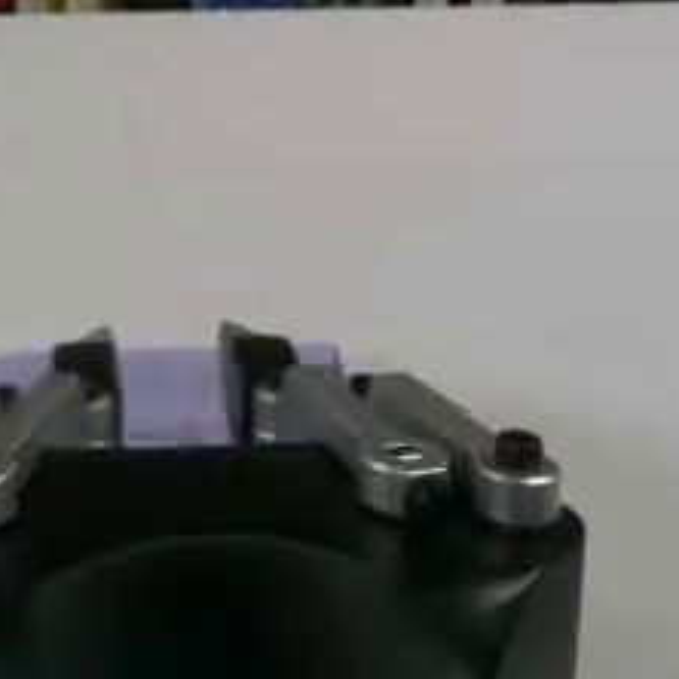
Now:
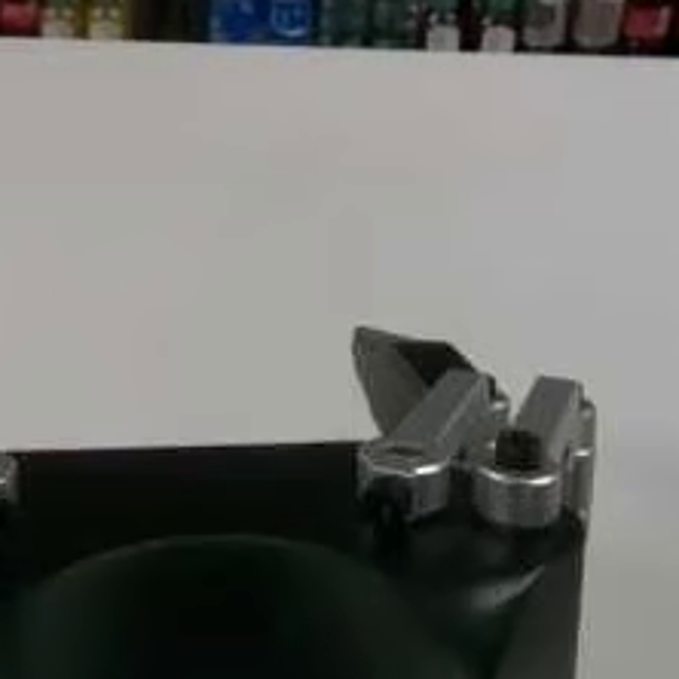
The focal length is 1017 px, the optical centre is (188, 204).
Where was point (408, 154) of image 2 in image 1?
[389, 123]
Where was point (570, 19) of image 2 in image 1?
out of view
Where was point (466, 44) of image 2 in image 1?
out of view
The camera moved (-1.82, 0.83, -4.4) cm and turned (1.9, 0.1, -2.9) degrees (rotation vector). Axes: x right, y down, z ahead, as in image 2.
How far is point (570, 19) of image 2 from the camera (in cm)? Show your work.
In image 1: out of view, so can't triangulate
Depth ≈ 145.7 cm
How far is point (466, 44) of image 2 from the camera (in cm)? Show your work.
In image 1: out of view, so can't triangulate
Depth ≈ 150.1 cm
